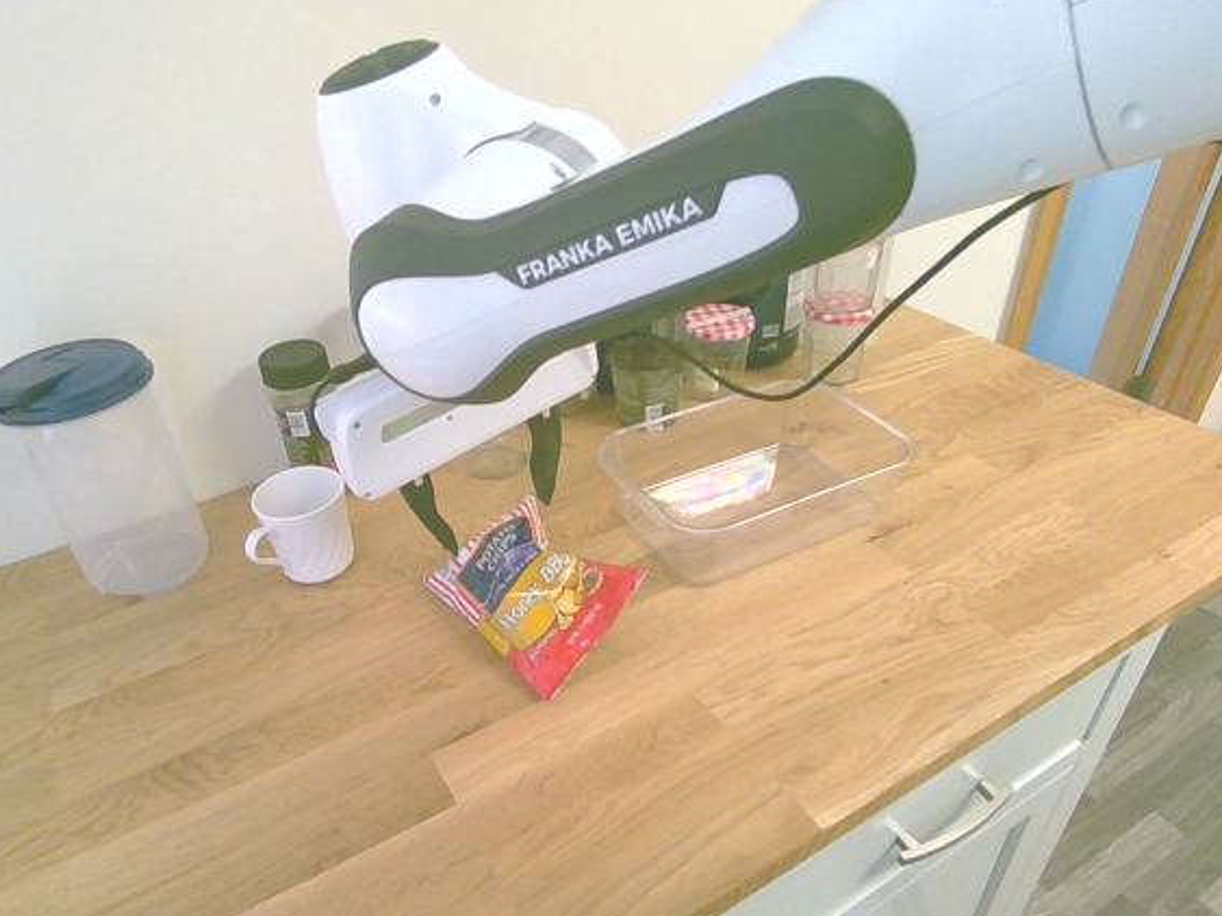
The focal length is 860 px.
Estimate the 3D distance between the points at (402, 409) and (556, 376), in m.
0.119
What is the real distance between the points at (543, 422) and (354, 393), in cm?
15.4
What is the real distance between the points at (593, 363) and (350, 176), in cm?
22.8
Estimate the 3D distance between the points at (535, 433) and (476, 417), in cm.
6.3
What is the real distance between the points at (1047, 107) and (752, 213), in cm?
9.3
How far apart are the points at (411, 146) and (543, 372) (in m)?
0.199
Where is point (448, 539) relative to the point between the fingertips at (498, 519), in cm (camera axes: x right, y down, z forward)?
-3.6, 1.5, -3.5
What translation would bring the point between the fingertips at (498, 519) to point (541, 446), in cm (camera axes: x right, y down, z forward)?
3.5, -5.7, -3.6
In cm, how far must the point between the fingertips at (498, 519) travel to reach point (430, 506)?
7.9
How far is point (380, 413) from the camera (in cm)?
54.7
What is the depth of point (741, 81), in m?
0.299
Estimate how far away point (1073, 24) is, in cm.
25.1
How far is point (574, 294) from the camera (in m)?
0.344
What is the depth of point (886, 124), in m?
0.273
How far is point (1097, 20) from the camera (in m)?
0.248
